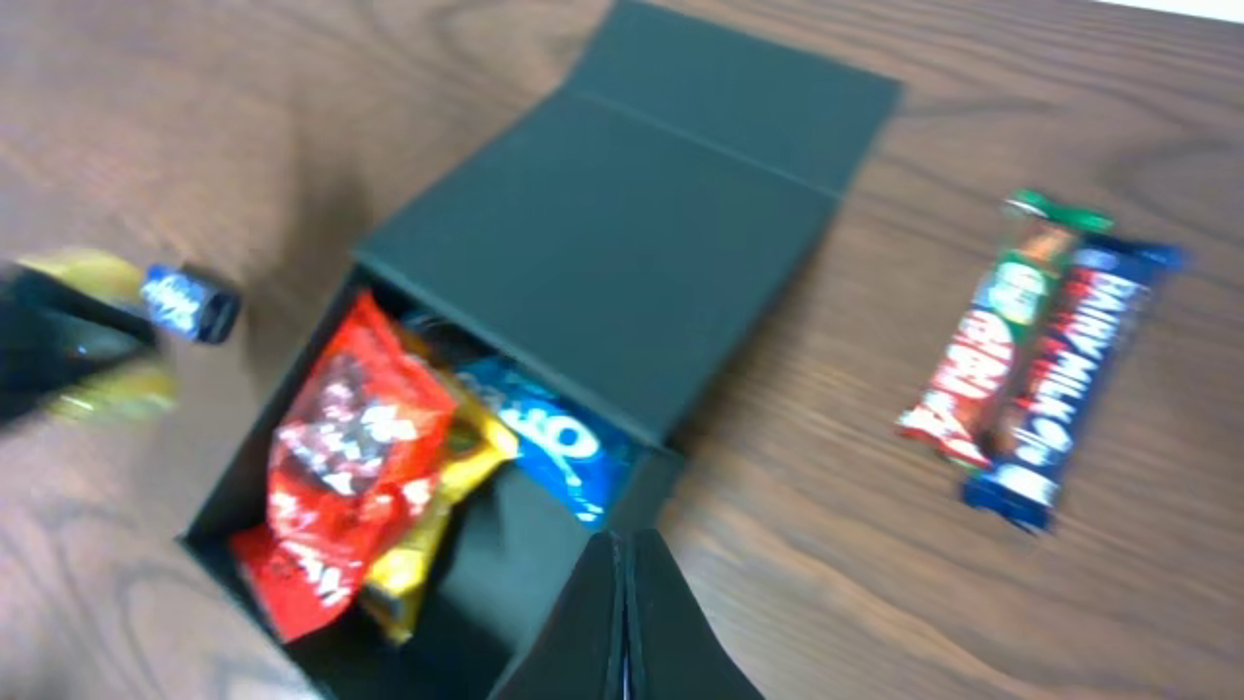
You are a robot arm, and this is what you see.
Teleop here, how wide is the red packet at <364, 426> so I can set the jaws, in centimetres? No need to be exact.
approximately 8 cm
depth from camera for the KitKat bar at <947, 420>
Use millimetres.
approximately 290 mm
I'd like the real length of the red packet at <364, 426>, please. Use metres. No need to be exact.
approximately 0.14 m
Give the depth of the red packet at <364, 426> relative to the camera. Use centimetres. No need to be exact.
approximately 31 cm
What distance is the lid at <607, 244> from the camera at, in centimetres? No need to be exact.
approximately 33 cm
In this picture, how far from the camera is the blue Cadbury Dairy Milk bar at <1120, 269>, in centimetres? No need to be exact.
approximately 28 cm
